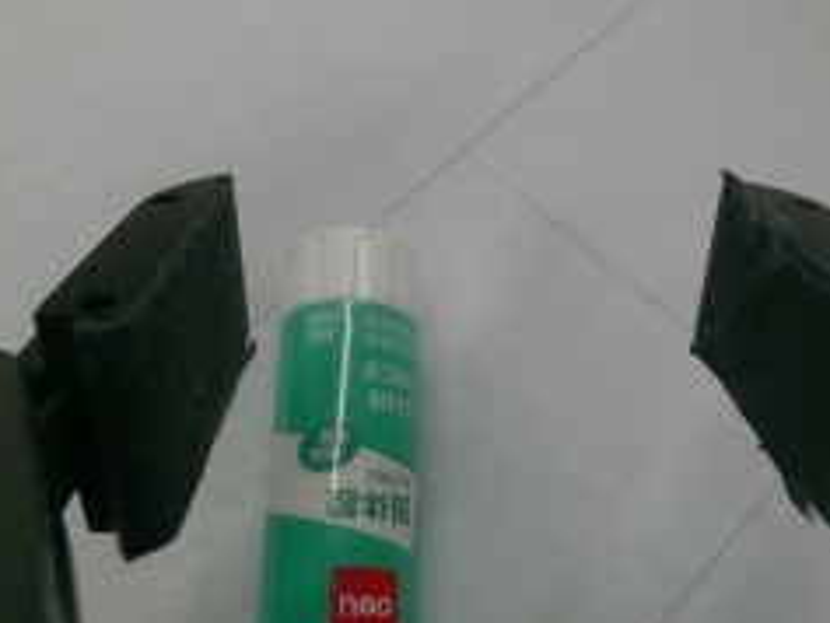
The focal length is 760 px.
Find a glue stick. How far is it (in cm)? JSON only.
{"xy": [337, 593], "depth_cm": 10.8}
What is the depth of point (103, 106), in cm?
18.0
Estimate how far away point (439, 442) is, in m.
0.142
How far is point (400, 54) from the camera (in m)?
0.184
